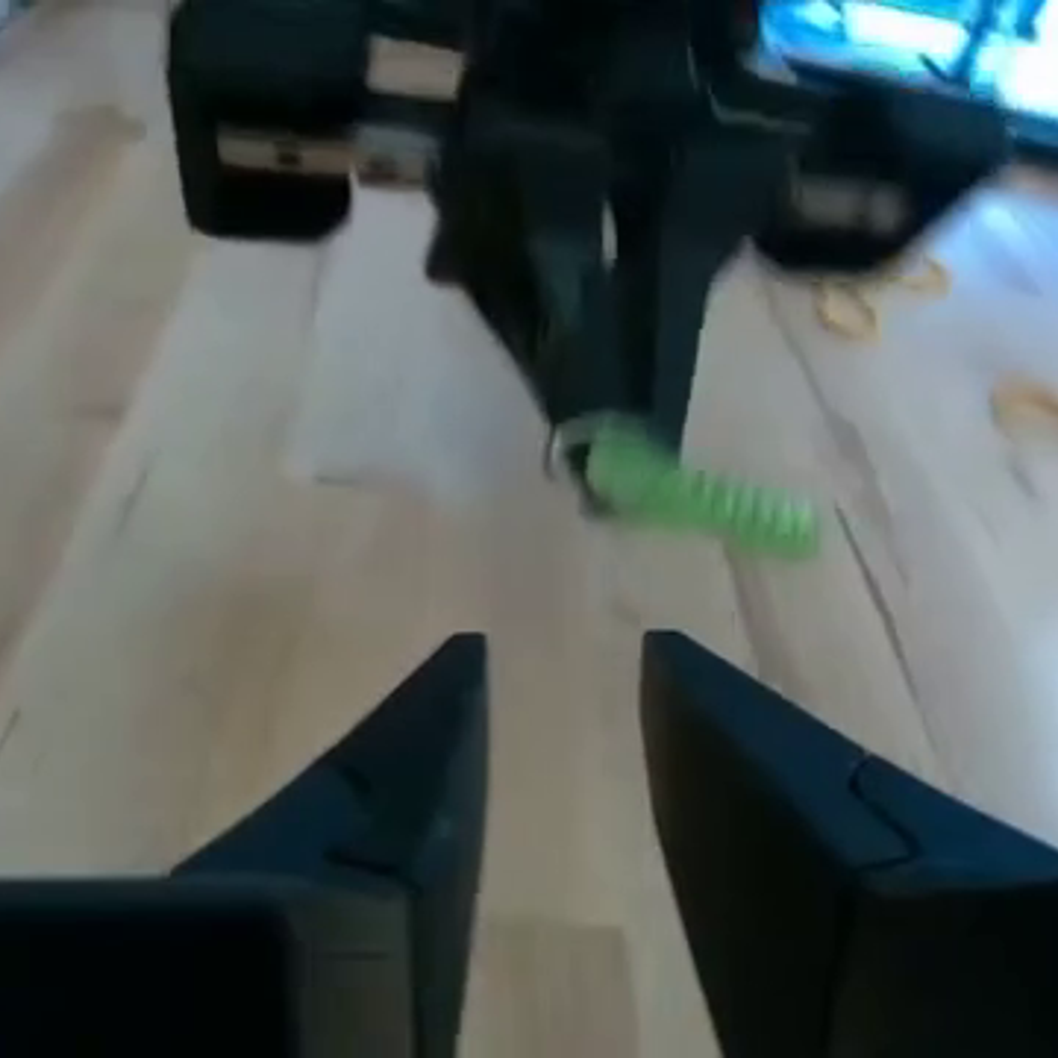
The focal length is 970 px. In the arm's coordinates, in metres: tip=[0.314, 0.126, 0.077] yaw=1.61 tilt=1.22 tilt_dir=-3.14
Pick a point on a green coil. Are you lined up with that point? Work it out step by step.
Green coil: pixel (659, 495)
Going straight down, the gripper lands at: (493, 1031)
Offset right in the image ≈ 0.025 m
Offset up in the image ≈ 0.080 m
Image right, in the arm's axes = (cos(yaw), sin(yaw)) = (cos(1.61), sin(1.61)) = (-0.039, 0.999)
Image up, in the arm's axes = (-sin(yaw), cos(yaw)) = (-0.999, -0.039)
Move = offset right × image right + offset up × image up = 0.025 × (-0.039, 0.999) + 0.080 × (-0.999, -0.039) = (-0.081, 0.022) m
Target = tip + move = (0.314, 0.126) + (-0.081, 0.022) = (0.233, 0.148) m
Length of the move = √((-0.081)² + 0.022²) = 0.084 m
Lined up (within 0.02 m)? 0.084 ≥ 0.02, so no
